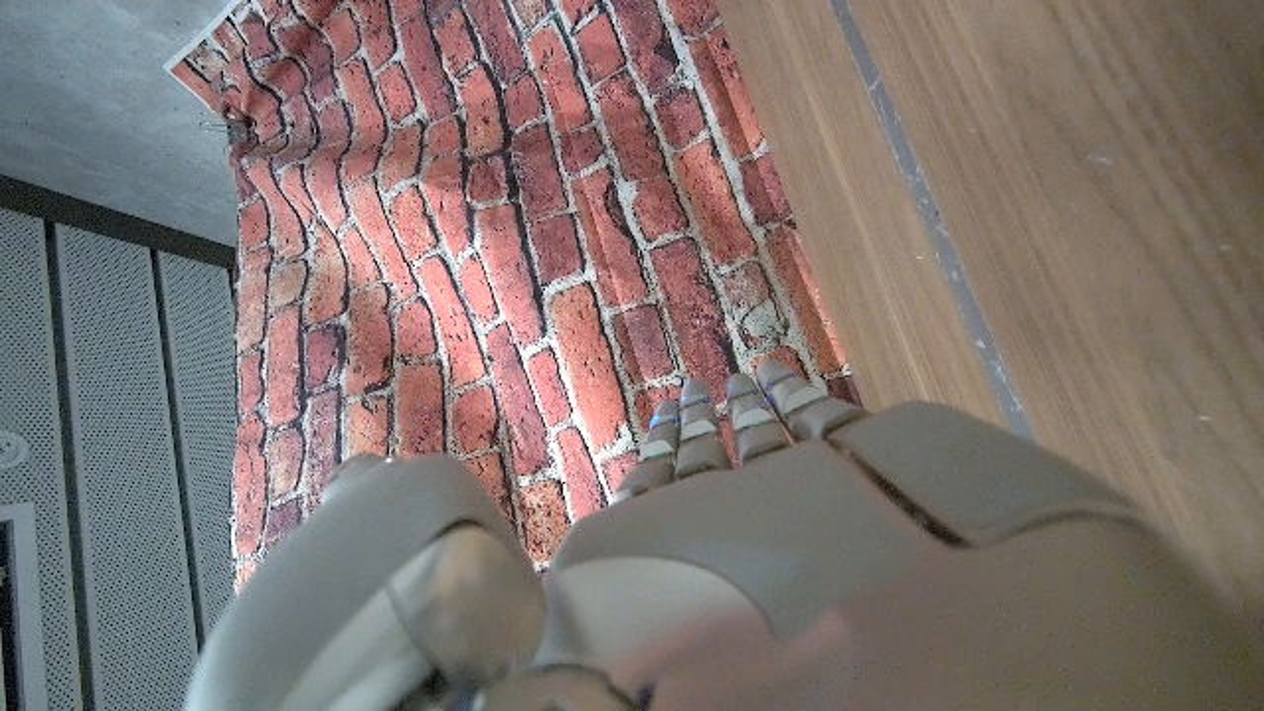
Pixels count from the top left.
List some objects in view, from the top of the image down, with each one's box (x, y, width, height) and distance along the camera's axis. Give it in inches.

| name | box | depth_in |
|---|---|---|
| red brick-print cloth | [174, 0, 677, 579] | 22.7 |
| brown wooden panel | [719, 0, 284, 423] | 13.4 |

